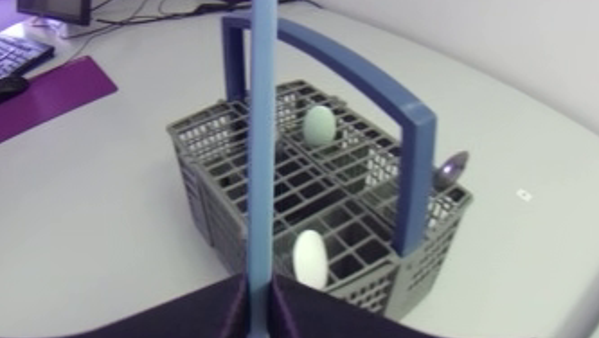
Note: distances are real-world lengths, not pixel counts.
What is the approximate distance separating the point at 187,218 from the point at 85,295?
0.14 meters

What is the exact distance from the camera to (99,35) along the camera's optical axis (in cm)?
92.7

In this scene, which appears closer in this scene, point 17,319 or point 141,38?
point 17,319

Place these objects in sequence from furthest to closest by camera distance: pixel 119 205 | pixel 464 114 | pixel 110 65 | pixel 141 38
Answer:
pixel 141 38 > pixel 110 65 > pixel 464 114 > pixel 119 205

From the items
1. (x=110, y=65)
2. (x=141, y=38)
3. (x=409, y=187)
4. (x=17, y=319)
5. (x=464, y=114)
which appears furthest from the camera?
(x=141, y=38)

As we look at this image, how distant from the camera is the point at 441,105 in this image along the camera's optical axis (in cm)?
60.5

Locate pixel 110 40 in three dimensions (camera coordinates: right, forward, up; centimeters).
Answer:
(-45.1, 88.0, 31.5)

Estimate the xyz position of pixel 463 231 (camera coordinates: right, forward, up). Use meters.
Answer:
(0.174, 0.406, -0.064)

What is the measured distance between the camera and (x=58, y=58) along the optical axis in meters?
0.82

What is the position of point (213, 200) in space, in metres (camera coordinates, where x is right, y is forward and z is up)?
(-0.067, 0.313, -0.025)

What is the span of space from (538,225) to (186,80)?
23.10 inches

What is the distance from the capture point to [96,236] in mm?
400

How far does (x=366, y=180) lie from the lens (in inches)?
11.60

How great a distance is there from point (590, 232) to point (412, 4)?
22.59 inches

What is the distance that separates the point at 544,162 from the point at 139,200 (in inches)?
20.77

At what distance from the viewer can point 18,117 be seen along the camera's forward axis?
2.001 ft

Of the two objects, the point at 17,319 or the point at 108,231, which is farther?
the point at 108,231

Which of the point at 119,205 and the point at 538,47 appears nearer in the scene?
the point at 119,205

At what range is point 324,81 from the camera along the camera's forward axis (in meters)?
0.66

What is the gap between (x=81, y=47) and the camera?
0.86 m

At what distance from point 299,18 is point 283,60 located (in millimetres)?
247

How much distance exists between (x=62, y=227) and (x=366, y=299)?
35.3 centimetres

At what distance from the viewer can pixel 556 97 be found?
609mm
